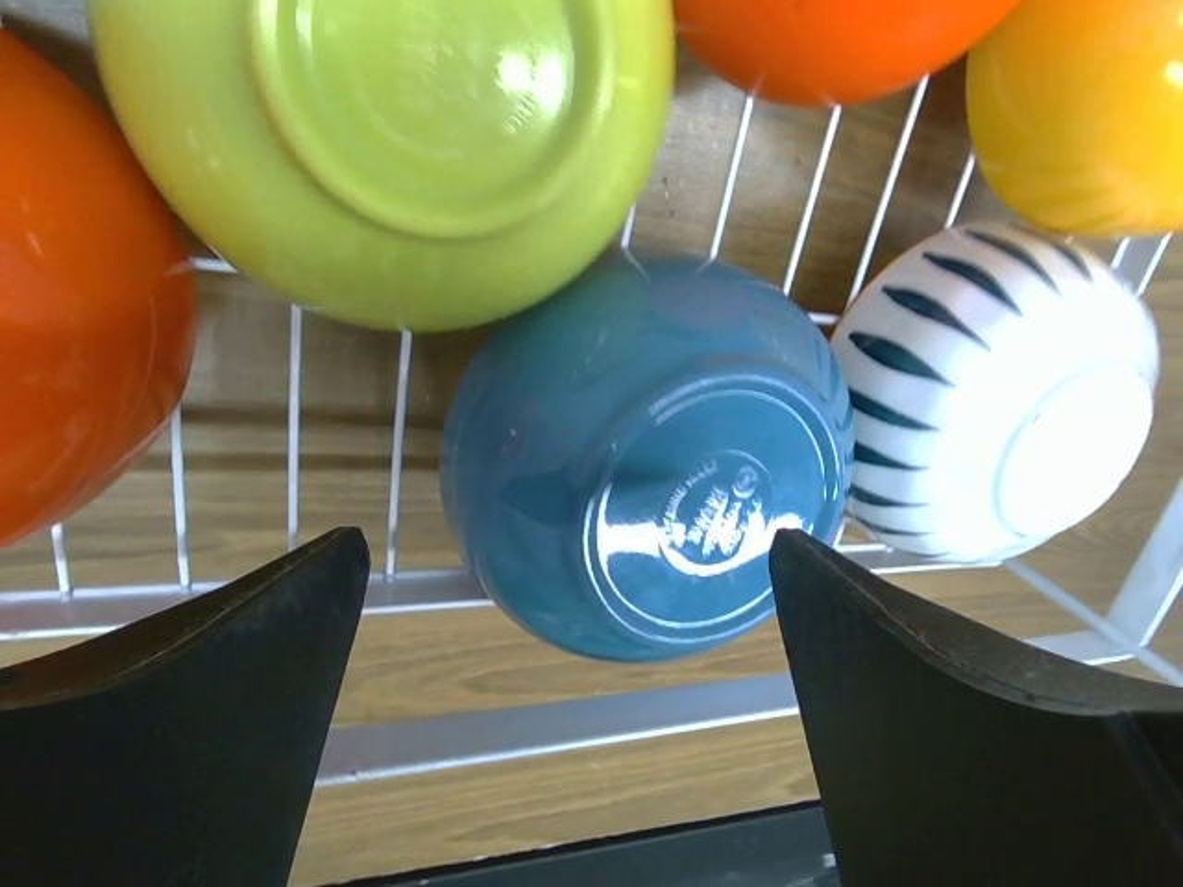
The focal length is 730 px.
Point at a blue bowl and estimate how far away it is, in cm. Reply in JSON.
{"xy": [649, 464], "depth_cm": 15.8}
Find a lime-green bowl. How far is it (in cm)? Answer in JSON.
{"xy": [389, 146], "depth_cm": 10.6}
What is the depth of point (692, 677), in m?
0.338
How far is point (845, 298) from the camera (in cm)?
27.4
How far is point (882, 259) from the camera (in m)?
0.272
